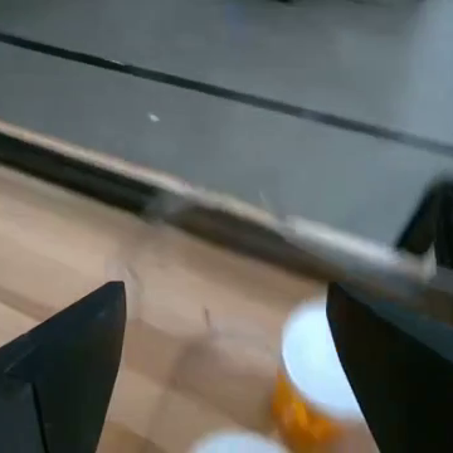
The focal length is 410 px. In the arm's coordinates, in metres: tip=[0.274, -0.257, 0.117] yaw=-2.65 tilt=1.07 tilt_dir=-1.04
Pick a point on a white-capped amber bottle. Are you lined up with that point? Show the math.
White-capped amber bottle: at (311, 371)
Going straight down, the gripper lands at: (230, 422)
Error right in the picture ≈ 0.033 m
Error up in the picture ≈ 0.006 m
Picture right, in the arm's axes = (cos(yaw), sin(yaw)) = (cos(-2.65), sin(-2.65)) = (-0.882, -0.472)
Picture up, in the arm's axes = (-sin(yaw), cos(yaw)) = (0.472, -0.882)
Move = error right * picture right + error up * picture up = 0.033 * (-0.882, -0.472) + 0.006 * (0.472, -0.882) = (-0.026, -0.021) m
Target = tip + move = (0.274, -0.257) + (-0.026, -0.021) = (0.248, -0.278) m
Length of the move = sqrt((-0.026)^2 + (-0.021)^2) = 0.033 m
Lined up (within 0.02 m)? 0.033 >= 0.02, so no
